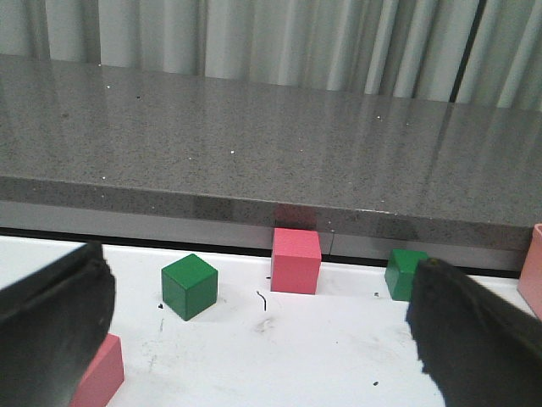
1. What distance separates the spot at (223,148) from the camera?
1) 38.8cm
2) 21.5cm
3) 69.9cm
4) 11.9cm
3)
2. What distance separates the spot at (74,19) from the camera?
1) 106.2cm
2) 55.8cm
1)
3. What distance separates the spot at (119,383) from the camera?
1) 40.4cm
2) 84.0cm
1)
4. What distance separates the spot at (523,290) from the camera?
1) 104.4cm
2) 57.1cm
2)
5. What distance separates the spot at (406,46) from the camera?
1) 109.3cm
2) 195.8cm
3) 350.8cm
1)
